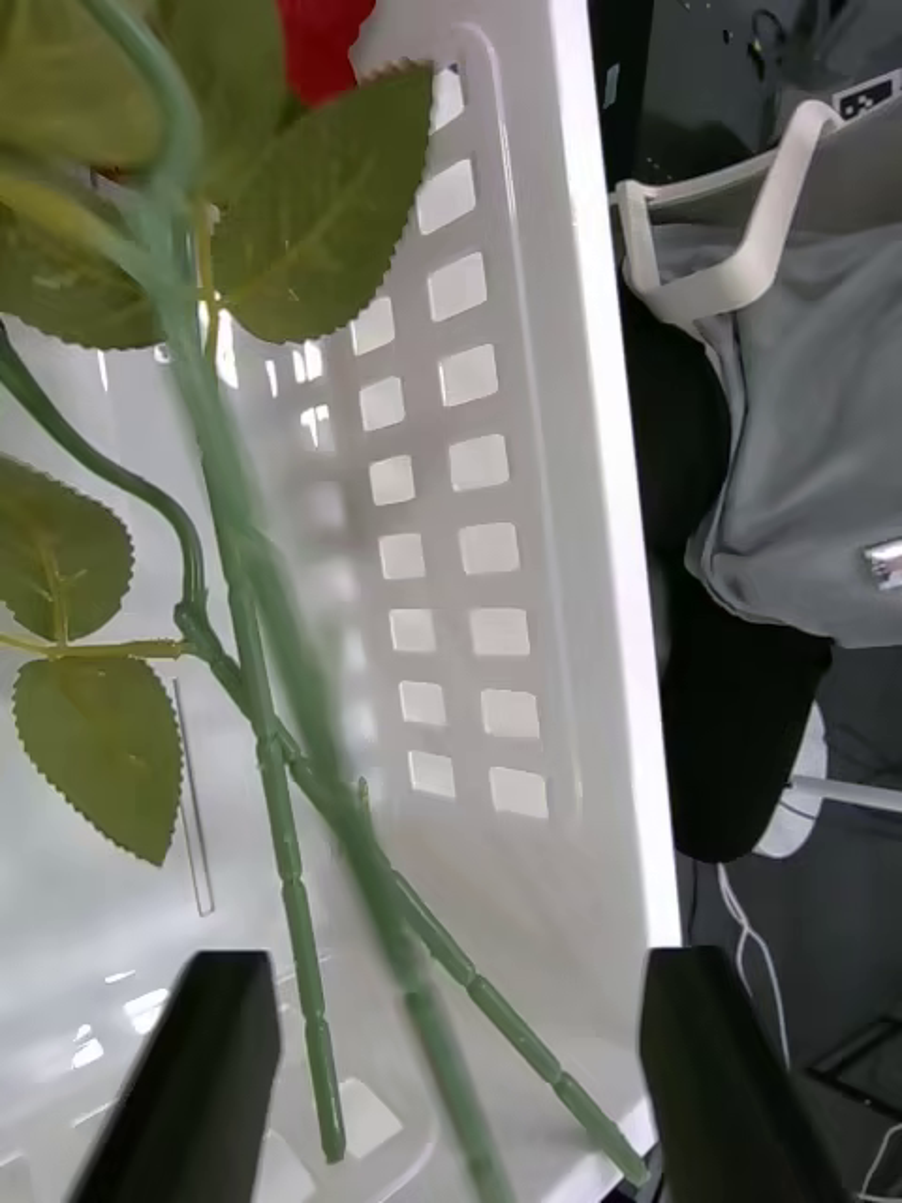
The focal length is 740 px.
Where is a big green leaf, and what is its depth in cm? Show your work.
Location: (117, 745)
Opposite edges: (97, 658), (97, 828)
Apparent size = 828 - 658 = 170 px
Physical size ≈ 3.9 cm
Depth = focal length * physical size / apparent size = 740 * 3.9 / 170 = 17.0 cm
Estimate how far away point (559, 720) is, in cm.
20.7
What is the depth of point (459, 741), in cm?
23.7
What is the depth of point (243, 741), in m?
0.236
